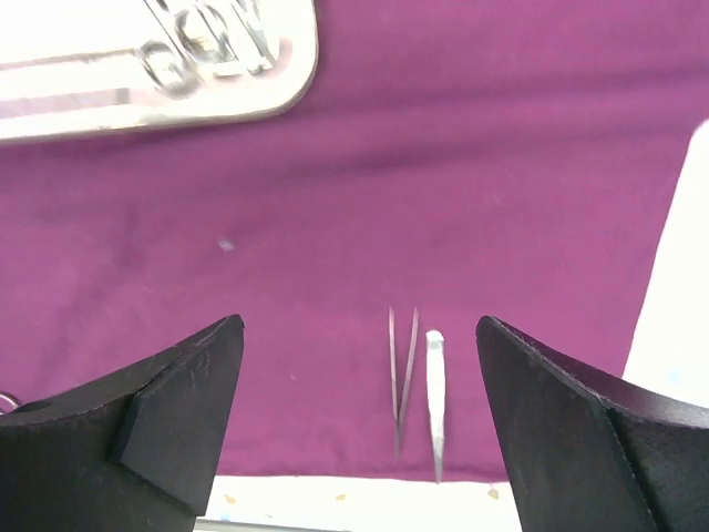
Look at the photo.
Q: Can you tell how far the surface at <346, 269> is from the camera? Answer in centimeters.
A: About 26.8 centimeters from the camera.
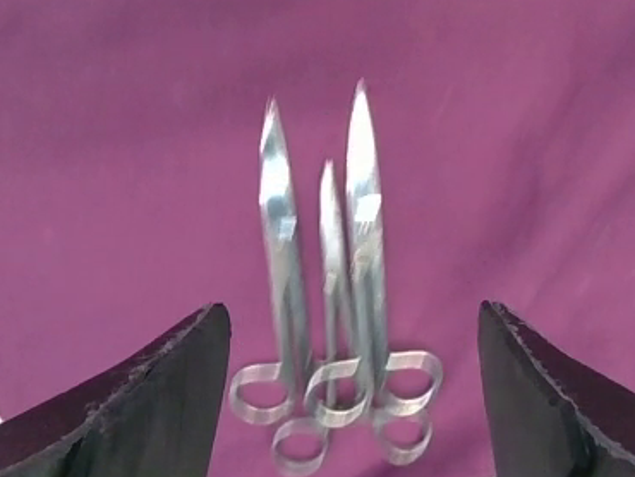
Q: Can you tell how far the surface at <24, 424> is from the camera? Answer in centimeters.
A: About 8.9 centimeters from the camera.
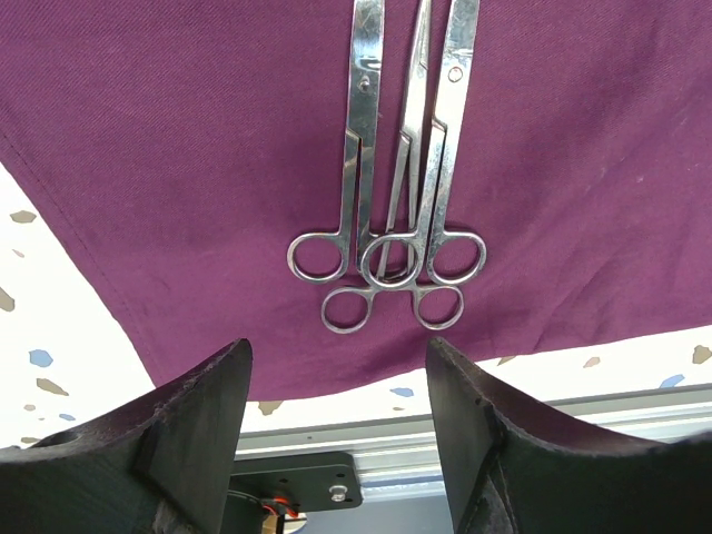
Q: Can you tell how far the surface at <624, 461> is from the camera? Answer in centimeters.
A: About 4.3 centimeters from the camera.
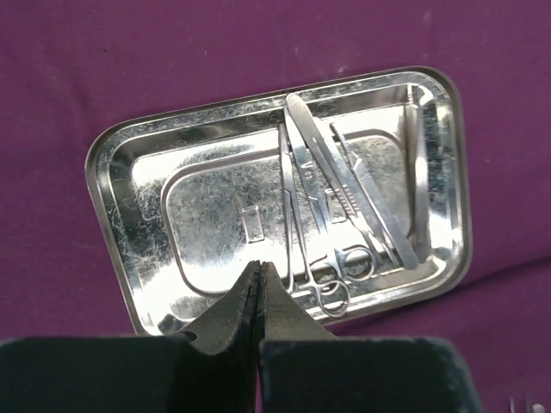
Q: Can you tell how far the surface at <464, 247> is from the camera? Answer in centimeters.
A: About 25.2 centimeters from the camera.
